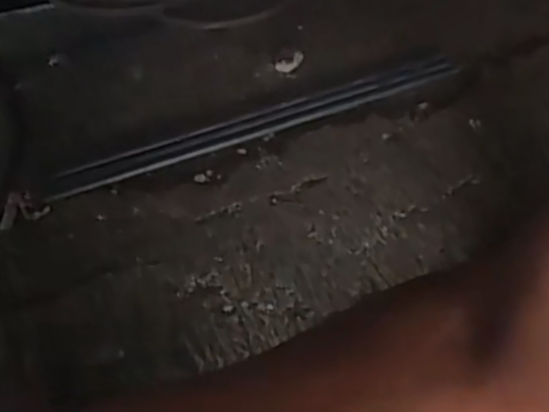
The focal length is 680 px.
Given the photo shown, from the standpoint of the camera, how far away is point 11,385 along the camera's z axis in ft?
1.87

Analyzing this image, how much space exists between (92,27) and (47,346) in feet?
1.59

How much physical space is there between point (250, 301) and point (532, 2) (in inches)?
24.43

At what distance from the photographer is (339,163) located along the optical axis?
0.73 meters

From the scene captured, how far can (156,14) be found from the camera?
3.011ft

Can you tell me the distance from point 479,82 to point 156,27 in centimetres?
42.9

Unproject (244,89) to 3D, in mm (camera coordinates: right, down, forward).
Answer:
(-37, -147, 860)

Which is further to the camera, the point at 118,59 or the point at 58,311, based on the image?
the point at 118,59

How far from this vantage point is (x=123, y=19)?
909mm

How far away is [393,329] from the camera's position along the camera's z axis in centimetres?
33.8

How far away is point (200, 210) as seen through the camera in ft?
2.26

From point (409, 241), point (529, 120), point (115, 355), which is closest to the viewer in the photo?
point (115, 355)

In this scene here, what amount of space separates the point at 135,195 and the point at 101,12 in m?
0.32

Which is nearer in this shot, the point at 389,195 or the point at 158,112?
the point at 389,195

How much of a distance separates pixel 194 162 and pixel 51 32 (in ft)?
1.10

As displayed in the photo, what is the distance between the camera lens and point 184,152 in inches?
29.52

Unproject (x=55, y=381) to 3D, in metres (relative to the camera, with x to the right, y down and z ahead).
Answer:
(-0.182, 0.146, 0.574)

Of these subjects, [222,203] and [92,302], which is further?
[222,203]

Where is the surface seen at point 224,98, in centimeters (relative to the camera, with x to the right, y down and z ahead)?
(-6.2, -13.5, 85.5)

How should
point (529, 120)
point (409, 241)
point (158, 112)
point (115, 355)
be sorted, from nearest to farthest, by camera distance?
point (115, 355)
point (409, 241)
point (529, 120)
point (158, 112)

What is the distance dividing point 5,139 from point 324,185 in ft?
1.24

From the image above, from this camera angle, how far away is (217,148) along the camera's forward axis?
0.76 m

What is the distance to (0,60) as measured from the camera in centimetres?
91.8
